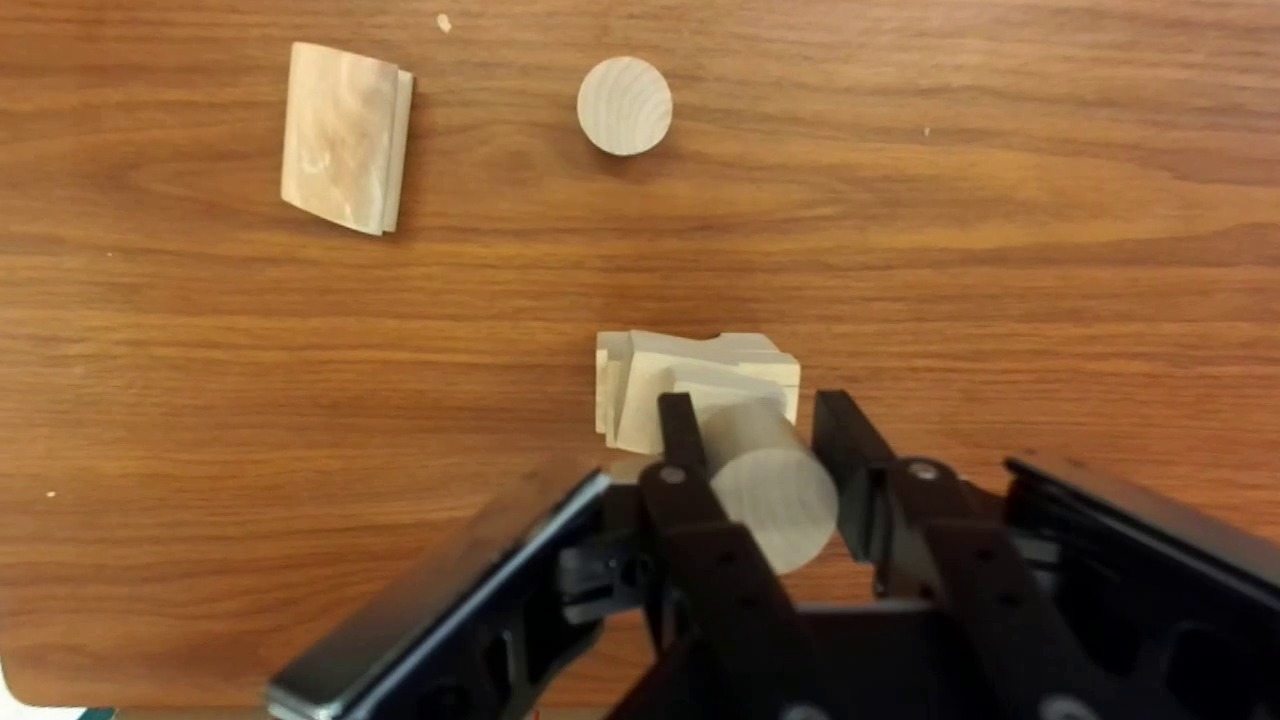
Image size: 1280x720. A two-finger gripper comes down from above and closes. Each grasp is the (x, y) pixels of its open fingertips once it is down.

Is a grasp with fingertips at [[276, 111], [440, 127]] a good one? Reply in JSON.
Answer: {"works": true}

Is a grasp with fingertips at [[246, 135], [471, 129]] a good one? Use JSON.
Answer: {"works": true}

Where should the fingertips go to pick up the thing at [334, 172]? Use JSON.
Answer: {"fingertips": [[276, 125], [435, 160]]}

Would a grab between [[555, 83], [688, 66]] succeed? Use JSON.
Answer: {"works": true}

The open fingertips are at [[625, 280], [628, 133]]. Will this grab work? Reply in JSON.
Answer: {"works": false, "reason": "finger_hits_object"}

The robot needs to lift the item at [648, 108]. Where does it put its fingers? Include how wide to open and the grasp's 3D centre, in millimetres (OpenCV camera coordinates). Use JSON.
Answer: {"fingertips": [[551, 111], [699, 110]], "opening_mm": 50, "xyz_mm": [-5, -85, 248]}

